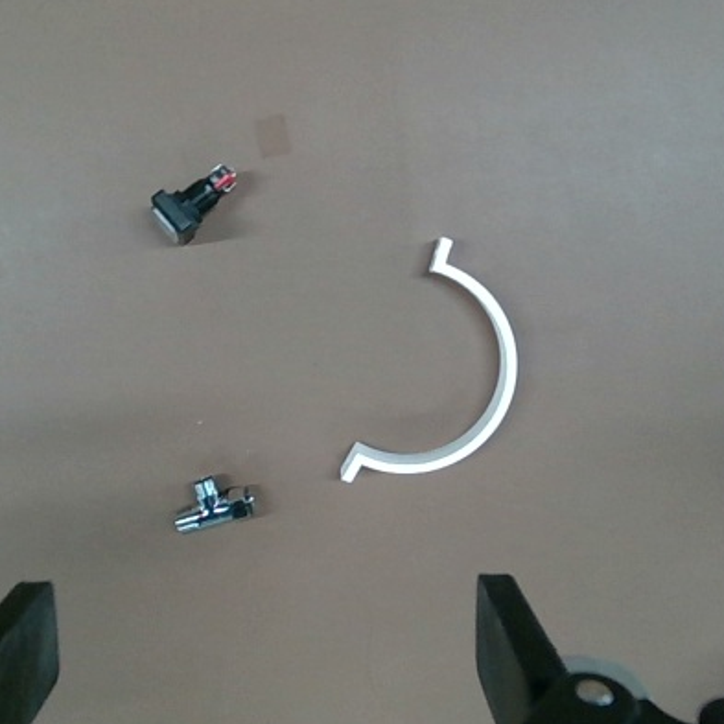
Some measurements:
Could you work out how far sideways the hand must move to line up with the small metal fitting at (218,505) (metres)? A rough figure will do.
Close to 0.06 metres to the left.
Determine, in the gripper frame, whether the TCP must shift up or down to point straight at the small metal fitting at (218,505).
The gripper should go down.
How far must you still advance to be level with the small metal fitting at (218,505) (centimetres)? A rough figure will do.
36 centimetres in the pointing direction.
